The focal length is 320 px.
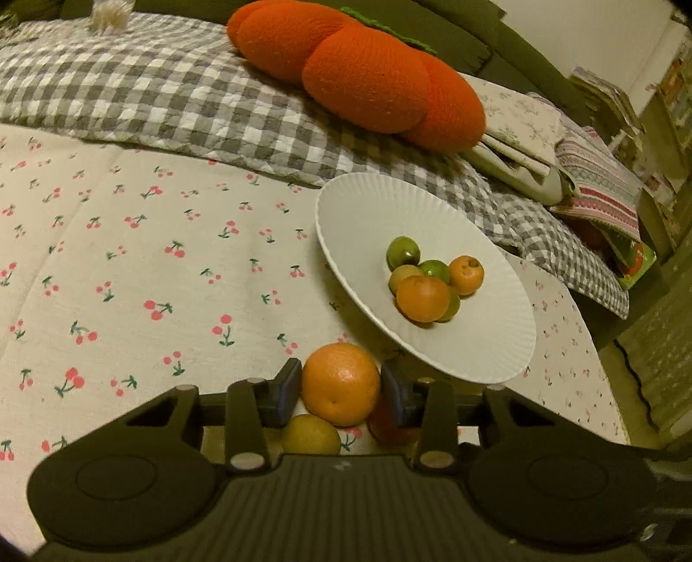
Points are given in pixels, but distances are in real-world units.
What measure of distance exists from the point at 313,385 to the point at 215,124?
9.30 inches

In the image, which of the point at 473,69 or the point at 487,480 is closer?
the point at 487,480

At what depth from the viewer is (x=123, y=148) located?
0.716ft

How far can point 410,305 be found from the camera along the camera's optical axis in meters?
0.207

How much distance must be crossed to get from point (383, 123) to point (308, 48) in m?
0.106

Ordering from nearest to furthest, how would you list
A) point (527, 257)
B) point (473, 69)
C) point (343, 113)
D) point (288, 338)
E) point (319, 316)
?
point (288, 338) → point (319, 316) → point (343, 113) → point (527, 257) → point (473, 69)

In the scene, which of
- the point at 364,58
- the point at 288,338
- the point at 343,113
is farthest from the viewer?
the point at 343,113

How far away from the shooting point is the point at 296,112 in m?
0.279

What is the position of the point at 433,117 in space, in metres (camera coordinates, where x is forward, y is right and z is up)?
(0.290, 0.095, 0.179)

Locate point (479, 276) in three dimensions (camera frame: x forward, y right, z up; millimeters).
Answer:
(260, 118, 12)

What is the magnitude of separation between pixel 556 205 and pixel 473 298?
442 millimetres

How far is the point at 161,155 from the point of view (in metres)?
0.232

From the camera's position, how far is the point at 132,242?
175mm

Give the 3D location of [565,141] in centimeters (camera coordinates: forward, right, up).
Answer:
(51.7, 48.4, 32.4)

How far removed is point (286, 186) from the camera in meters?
0.277

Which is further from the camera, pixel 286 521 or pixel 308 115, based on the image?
pixel 308 115

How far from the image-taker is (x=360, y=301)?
17.1cm

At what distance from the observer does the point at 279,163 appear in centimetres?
26.8

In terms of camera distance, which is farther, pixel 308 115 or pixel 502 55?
pixel 502 55

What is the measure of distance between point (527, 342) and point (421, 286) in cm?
11.1

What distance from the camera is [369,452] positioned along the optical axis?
0.161 metres

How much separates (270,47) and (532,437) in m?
0.342

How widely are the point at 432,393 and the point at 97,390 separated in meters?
0.149
